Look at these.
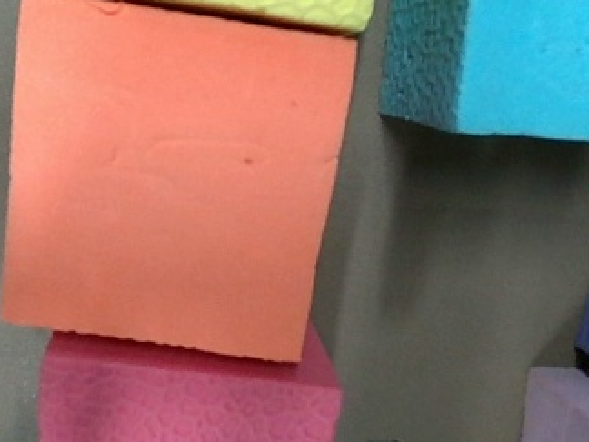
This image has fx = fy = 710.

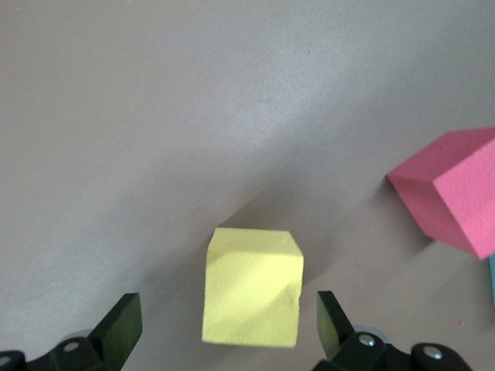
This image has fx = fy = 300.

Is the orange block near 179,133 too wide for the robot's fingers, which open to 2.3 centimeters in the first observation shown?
yes
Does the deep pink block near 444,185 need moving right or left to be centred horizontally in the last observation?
left
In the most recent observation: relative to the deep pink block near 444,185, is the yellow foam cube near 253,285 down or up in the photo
down
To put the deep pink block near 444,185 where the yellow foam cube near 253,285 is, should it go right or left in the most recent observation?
left
